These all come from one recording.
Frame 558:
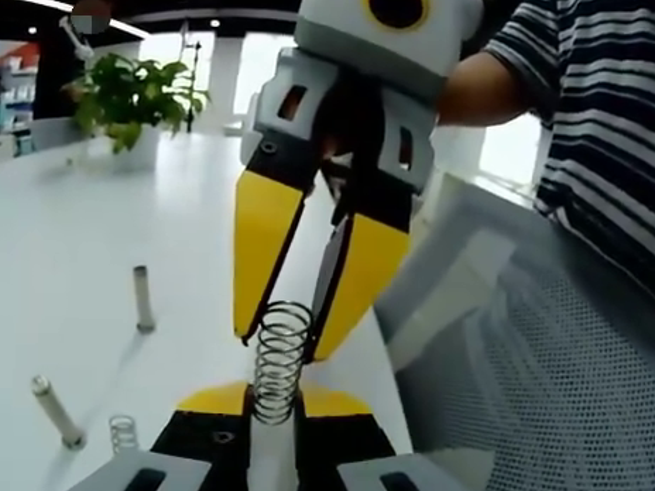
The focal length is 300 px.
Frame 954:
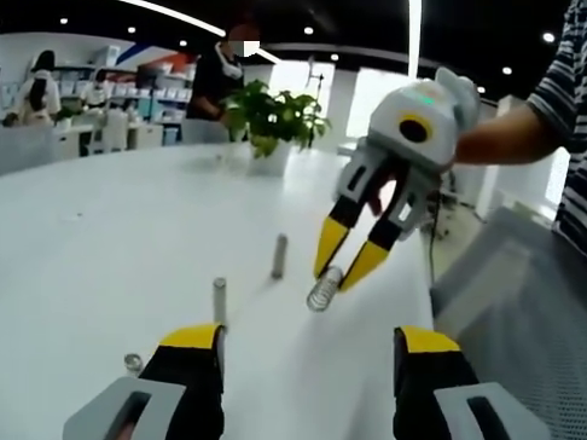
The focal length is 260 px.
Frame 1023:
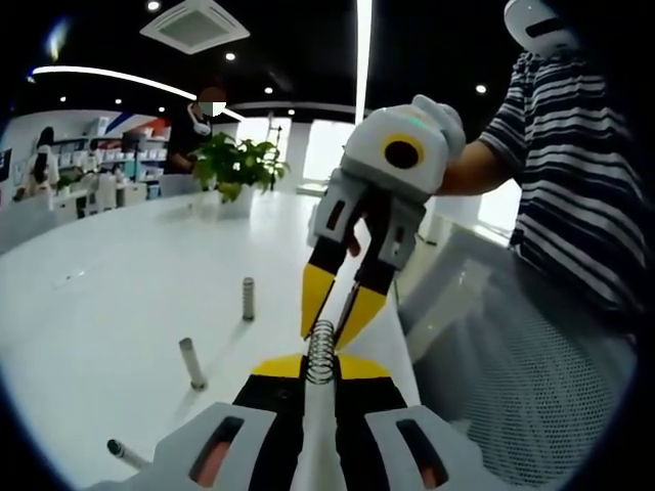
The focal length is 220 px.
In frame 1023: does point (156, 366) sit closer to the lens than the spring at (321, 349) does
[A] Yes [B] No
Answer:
B
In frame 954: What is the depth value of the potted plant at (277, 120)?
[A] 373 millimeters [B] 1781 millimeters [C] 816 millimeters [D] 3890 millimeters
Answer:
C
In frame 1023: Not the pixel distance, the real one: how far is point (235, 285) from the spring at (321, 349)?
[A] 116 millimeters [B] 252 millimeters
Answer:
B
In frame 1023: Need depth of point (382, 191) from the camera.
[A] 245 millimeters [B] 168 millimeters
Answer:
B
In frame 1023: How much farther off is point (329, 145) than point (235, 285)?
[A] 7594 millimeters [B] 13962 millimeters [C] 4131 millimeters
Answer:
C
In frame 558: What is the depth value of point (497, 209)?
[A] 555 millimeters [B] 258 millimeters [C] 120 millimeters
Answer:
B
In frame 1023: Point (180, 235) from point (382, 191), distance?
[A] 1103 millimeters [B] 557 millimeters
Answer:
B
